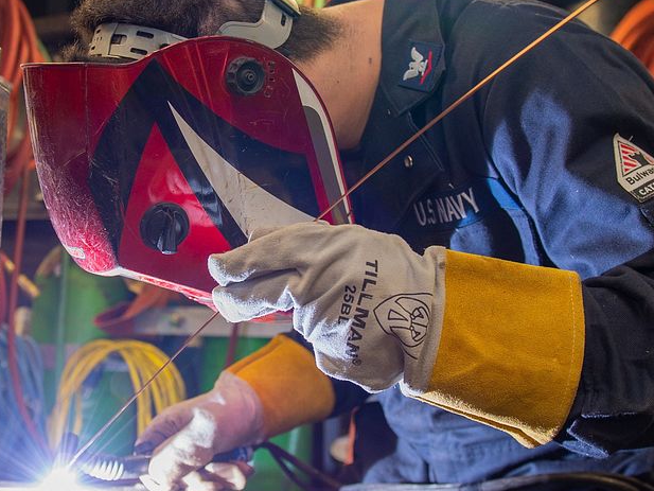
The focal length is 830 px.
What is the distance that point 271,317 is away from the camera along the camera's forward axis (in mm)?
1229

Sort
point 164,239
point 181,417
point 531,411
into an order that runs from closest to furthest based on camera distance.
point 531,411, point 164,239, point 181,417

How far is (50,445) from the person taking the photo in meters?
2.15

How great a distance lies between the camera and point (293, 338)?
183 centimetres

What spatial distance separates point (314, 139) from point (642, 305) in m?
0.47

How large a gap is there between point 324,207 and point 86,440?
1.29 meters

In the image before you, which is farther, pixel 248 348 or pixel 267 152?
pixel 248 348

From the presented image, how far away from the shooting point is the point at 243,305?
95cm

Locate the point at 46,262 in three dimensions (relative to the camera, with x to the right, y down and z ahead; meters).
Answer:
(-0.79, 0.05, 2.34)

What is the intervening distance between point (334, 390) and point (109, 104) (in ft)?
2.87

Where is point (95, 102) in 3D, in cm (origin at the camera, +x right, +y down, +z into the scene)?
(-30, -18, 106)

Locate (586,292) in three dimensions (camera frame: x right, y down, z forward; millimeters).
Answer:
(288, 52, 916)

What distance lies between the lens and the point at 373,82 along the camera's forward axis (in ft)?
4.39

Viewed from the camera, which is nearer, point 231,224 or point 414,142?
point 231,224

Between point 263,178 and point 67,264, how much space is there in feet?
4.47

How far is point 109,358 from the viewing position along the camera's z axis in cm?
228

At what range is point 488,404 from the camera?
0.87 m

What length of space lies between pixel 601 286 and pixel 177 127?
56cm

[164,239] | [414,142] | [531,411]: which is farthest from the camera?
[414,142]

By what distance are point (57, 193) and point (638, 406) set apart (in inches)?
30.1

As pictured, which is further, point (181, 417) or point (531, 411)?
point (181, 417)

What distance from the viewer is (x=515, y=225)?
1.29 metres

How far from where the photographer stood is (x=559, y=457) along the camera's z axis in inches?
53.7
